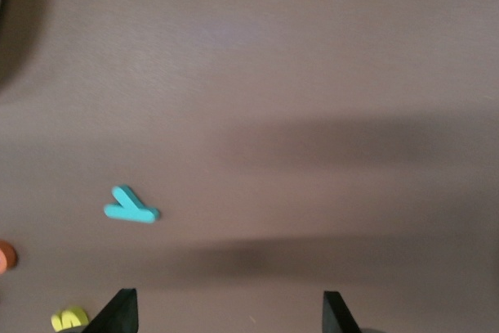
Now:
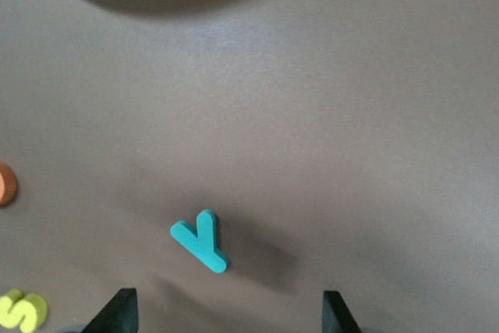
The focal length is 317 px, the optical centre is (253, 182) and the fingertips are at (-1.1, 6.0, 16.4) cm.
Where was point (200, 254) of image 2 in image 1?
[134, 217]
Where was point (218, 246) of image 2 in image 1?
[143, 204]
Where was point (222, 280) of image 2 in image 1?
[159, 226]
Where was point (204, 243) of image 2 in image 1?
[131, 208]
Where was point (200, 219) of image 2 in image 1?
[117, 195]
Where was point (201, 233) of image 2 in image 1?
[124, 203]
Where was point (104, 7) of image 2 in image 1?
out of view
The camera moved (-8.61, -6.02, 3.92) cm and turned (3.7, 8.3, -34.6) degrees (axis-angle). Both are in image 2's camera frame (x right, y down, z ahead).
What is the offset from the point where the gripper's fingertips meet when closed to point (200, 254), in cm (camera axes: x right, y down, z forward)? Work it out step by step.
Same point in image 1: (134, 217)
Lens distortion: small
Without the rotation = (134, 217) rotated by (-3.7, -8.3, 34.6) degrees = (76, 146)
Shift in x = 76 - 200 = -124 px
Pixels from centre = 76 - 253 = -177 px
Depth = (focal length * move right - pixels from centre * move ahead) / shift = (317 * (-8.61) - (-177) * 3.92) / (-124) = (-2729.37 - (-693.84)) / (-124) = -2035.53 / (-124) = 16.4 cm
Right of the camera = (x - centre x) * depth / focal length = (200 - 253) * 16.4 / 317 = -2.7 cm
Down from the camera = (y - centre y) * depth / focal length = (254 - 182) * 16.4 / 317 = 3.7 cm
Offset = (right, down, depth) - fingertips = (-2.7, 3.7, 16.4) - (-1.1, 6.0, 16.4) = (-1.6, -2.3, 0.0) cm
Between the fingers? no
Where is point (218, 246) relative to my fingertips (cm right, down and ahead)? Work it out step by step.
Same point in image 1: (143, 204)
Lens distortion: small
Without the rotation = (143, 204) rotated by (-3.7, -8.3, 34.6) degrees = (93, 141)
Shift in x = 93 - 218 = -125 px
Pixels from centre = 93 - 253 = -160 px
Depth = (focal length * move right - pixels from centre * move ahead) / shift = (317 * (-8.61) - (-160) * 3.92) / (-125) = (-2729.37 - (-627.2)) / (-125) = -2102.17 / (-125) = 16.8 cm
Right of the camera = (x - centre x) * depth / focal length = (218 - 253) * 16.8 / 317 = -1.9 cm
Down from the camera = (y - centre y) * depth / focal length = (246 - 182) * 16.8 / 317 = 3.4 cm
Offset = (right, down, depth) - fingertips = (-1.9, 3.4, 16.8) - (-1.1, 6.0, 16.4) = (-0.8, -2.6, 0.4) cm
Between the fingers? no
